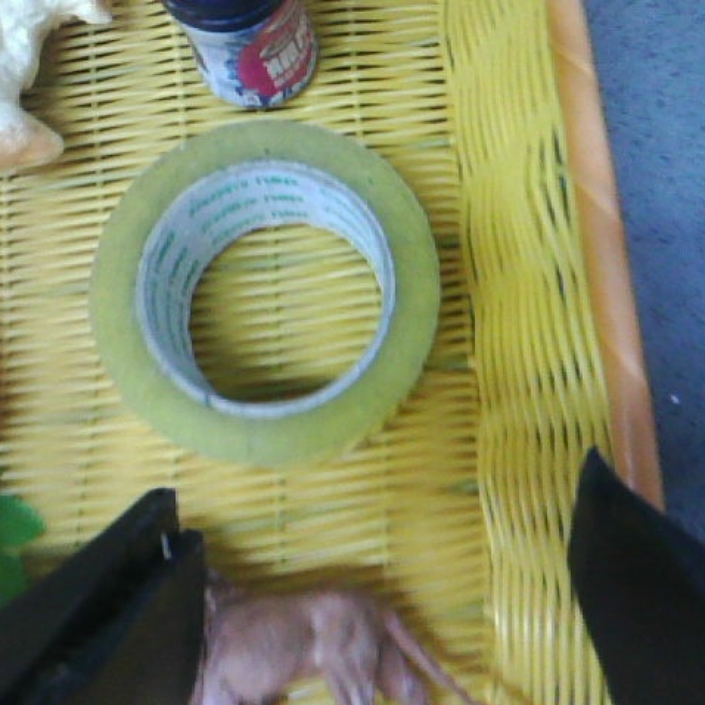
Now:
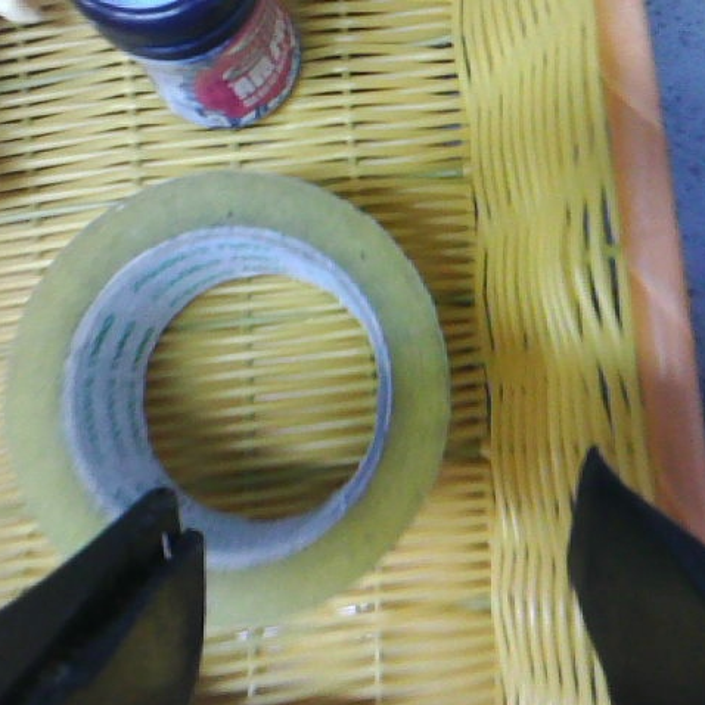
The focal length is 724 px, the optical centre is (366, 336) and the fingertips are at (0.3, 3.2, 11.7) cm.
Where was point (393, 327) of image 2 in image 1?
[394, 235]
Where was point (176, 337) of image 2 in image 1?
[215, 275]
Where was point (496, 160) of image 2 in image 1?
[475, 127]
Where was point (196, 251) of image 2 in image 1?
[239, 184]
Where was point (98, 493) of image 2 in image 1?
[163, 362]
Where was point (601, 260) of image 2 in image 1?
[554, 180]
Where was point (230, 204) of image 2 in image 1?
[267, 143]
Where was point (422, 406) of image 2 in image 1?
[418, 294]
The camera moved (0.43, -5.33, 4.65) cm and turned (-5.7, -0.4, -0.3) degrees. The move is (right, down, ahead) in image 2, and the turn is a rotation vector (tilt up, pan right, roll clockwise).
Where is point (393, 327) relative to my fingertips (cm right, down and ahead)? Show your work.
In image 1: (394, 235)
Lens distortion: small
Corrected for the turn = (394, 235) rotated by (5.7, 0.4, 0.3) degrees = (400, 160)
Disparity in y = 160 - 327 = -167 px
Pixels from centre = 160 - 336 = -176 px
Depth = (focal length · move down - pixels from centre · move ahead) / disparity = (724 · (-5.33) - (-176) · 4.65) / (-167) = (-3858.92 - (-818.4)) / (-167) = -3040.52 / (-167) = 18.2 cm
Right of the camera = (x - centre x) · depth / focal length = (393 - 366) · 18.2 / 724 = 0.7 cm
Down from the camera = (y - centre y) · depth / focal length = (327 - 336) · 18.2 / 724 = -0.2 cm
Offset = (right, down, depth) - fingertips = (0.7, -0.2, 18.2) - (0.3, 3.2, 11.7) = (0.4, -3.4, 6.5) cm
Between the fingers? no
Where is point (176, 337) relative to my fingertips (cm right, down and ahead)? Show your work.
In image 1: (215, 275)
Lens distortion: small
Corrected for the turn = (215, 275) rotated by (5.7, 0.4, 0.3) degrees = (219, 201)
Disparity in y = 201 - 337 = -136 px
Pixels from centre = 201 - 336 = -135 px
Depth = (focal length · move down - pixels from centre · move ahead) / disparity = (724 · (-5.33) - (-135) · 4.65) / (-136) = (-3858.92 - (-627.75)) / (-136) = -3231.17 / (-136) = 23.8 cm
Right of the camera = (x - centre x) · depth / focal length = (176 - 366) · 23.8 / 724 = -6.2 cm
Down from the camera = (y - centre y) · depth / focal length = (337 - 336) · 23.8 / 724 = 0.0 cm
Offset = (right, down, depth) - fingertips = (-6.2, 0.0, 23.8) - (0.3, 3.2, 11.7) = (-6.5, -3.2, 12.1) cm
Between the fingers? no
